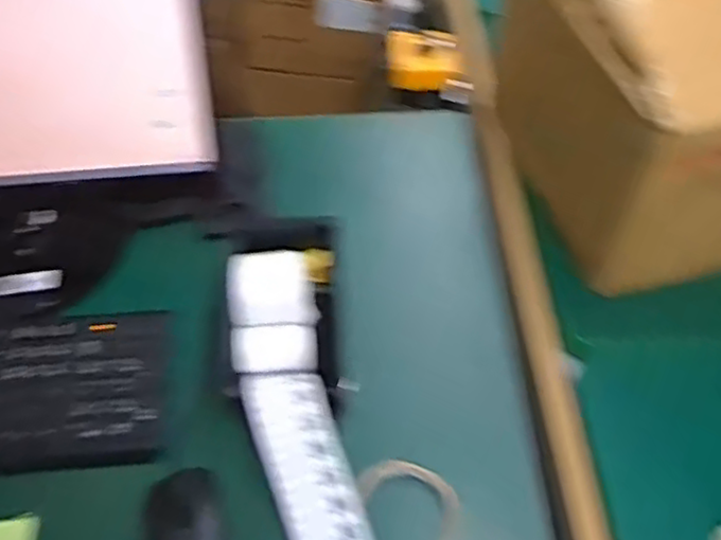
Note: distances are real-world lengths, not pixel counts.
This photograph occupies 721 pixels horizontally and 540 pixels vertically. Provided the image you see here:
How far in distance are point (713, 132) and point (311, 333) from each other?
386 mm

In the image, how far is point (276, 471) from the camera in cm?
63.8

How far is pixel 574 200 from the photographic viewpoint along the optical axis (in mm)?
726

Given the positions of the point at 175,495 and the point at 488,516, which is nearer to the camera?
the point at 175,495

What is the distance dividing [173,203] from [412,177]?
27.6 centimetres

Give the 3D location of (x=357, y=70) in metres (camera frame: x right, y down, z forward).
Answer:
(-0.007, -0.412, 1.466)

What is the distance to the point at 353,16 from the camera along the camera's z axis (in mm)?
1399

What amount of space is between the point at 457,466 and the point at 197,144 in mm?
447

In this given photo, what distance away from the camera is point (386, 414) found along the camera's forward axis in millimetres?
873

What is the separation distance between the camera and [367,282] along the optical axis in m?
0.88

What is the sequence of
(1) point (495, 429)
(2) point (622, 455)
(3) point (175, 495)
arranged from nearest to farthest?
(3) point (175, 495) < (2) point (622, 455) < (1) point (495, 429)

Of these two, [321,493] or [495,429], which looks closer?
[321,493]

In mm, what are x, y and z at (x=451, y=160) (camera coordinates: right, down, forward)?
(106, -133, 868)

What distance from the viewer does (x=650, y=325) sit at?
2.478 ft

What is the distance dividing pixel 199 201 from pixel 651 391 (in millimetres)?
493

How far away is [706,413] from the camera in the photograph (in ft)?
2.36

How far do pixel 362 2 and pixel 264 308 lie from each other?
89.1cm

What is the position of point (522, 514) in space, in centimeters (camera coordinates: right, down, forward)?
(16.2, 24.0, 81.3)

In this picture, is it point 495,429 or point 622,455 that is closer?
point 622,455

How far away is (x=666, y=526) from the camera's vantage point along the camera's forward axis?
725 mm

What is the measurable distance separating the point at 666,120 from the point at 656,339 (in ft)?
0.92

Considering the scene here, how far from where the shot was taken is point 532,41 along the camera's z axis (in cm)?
74.4

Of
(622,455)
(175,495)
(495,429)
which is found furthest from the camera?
(495,429)
